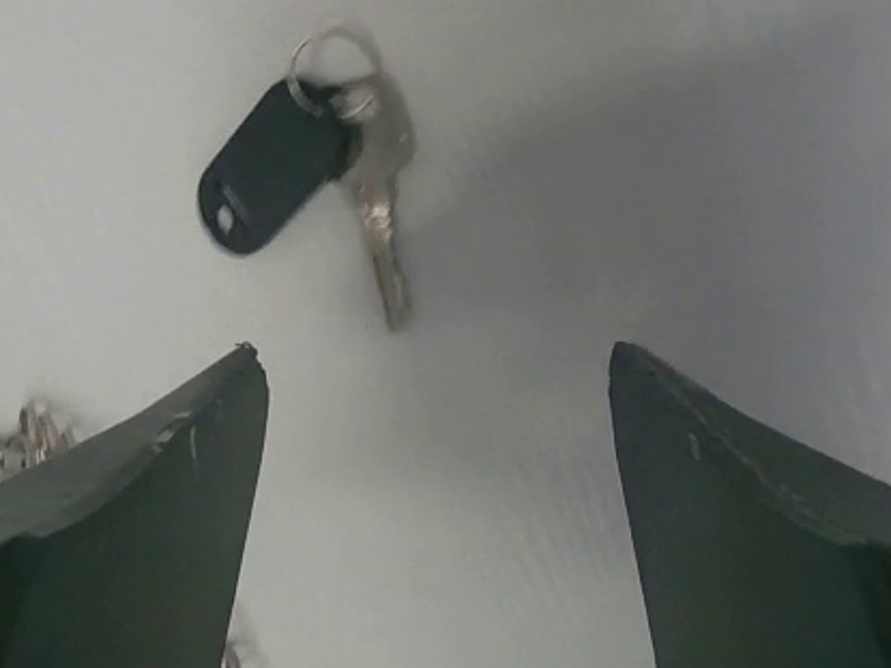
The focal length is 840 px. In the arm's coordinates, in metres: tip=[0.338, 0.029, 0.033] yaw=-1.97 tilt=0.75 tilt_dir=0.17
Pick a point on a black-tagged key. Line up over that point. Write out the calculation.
Black-tagged key: pixel (286, 151)
Going straight down, the gripper lands at: (485, 327)
Gap right in the picture ≈ -0.042 m
Gap up in the picture ≈ 0.035 m
Picture right, in the arm's axes = (cos(yaw), sin(yaw)) = (cos(-1.97), sin(-1.97)) = (-0.389, -0.921)
Picture up, in the arm's axes = (-sin(yaw), cos(yaw)) = (0.921, -0.389)
Move = gap right × picture right + gap up × picture up = -0.042 × (-0.389, -0.921) + 0.035 × (0.921, -0.389) = (0.049, 0.025) m
New position = tip + move = (0.338, 0.029) + (0.049, 0.025) = (0.387, 0.054) m
Length of the move = √(0.049² + 0.025²) = 0.055 m
Lined up before moving (within 0.02 m)? 0.055 ≥ 0.02, so no
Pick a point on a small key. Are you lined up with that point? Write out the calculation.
Small key: pixel (368, 104)
Going straight down, the gripper lands at: (485, 327)
Gap right in the picture ≈ -0.024 m
Gap up in the picture ≈ 0.044 m
Picture right, in the arm's axes = (cos(yaw), sin(yaw)) = (cos(-1.97), sin(-1.97)) = (-0.389, -0.921)
Picture up, in the arm's axes = (-sin(yaw), cos(yaw)) = (0.921, -0.389)
Move = gap right × picture right + gap up × picture up = -0.024 × (-0.389, -0.921) + 0.044 × (0.921, -0.389) = (0.050, 0.005) m
New position = tip + move = (0.338, 0.029) + (0.050, 0.005) = (0.388, 0.034) m
Length of the move = √(0.050² + 0.005²) = 0.050 m
Lined up (within 0.02 m)? 0.050 ≥ 0.02, so no
